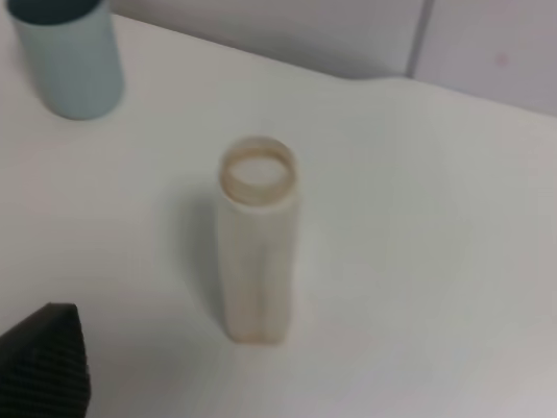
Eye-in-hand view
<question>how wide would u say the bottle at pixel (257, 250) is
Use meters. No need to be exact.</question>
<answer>0.04 meters</answer>
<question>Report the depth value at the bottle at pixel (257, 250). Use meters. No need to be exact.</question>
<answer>The camera is 0.31 meters from the bottle at pixel (257, 250).</answer>
